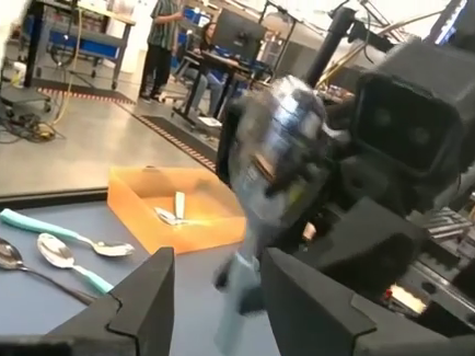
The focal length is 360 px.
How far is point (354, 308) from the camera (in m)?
0.067
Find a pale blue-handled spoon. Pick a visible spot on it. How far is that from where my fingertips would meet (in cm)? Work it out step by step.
Where the fingertips would meet: pixel (220, 262), depth ≈ 11.0 cm
Pale blue-handled spoon: pixel (15, 219), depth ≈ 49.7 cm
Forward = object depth − fingertip depth = 49.7 − 11.0 = 38.7 cm
Right of the fingertips ≈ -25.2 cm
Down from the fingertips ≈ 0.8 cm
Total distance = √(forward² + right² + down²) = √(38.7² + (-25.2)² + 0.8²) = 46.2 cm
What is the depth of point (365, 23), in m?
1.047
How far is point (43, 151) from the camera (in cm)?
268.9
